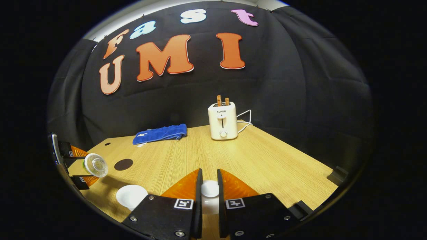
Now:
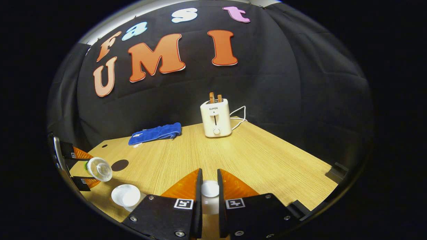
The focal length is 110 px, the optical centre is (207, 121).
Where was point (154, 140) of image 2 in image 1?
[160, 140]
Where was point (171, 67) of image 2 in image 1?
[179, 68]
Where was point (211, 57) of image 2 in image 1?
[220, 60]
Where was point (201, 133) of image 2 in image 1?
[207, 135]
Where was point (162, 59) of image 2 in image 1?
[170, 59]
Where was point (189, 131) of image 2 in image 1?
[195, 133]
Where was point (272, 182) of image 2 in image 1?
[277, 185]
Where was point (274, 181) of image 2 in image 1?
[280, 183]
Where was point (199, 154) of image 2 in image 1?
[206, 156]
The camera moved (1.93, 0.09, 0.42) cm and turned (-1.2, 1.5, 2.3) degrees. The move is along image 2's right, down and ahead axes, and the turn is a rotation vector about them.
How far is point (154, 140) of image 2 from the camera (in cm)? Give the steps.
Match in image 1: (160, 140)
Lens distortion: small
Without the rotation = (160, 140) rotated by (1.2, -1.5, -2.3) degrees = (157, 140)
Parallax in x = 157 - 154 = 3 px, too small to triangulate
Estimated depth ≈ 58.0 cm
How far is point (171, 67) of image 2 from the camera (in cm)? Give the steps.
Match in image 1: (179, 68)
Lens distortion: too large to triangulate
Estimated depth ≈ 55.9 cm
